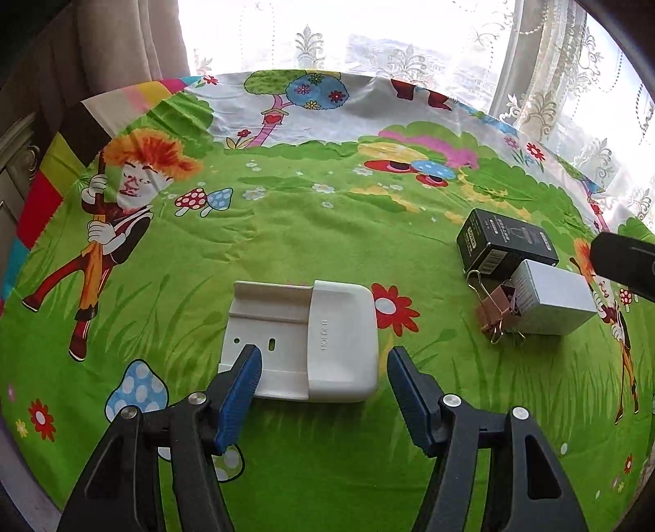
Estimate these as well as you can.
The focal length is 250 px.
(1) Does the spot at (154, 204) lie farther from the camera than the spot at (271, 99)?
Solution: Nope.
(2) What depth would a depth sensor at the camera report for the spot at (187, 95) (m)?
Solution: 0.255 m.
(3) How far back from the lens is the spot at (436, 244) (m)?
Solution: 0.186 m.
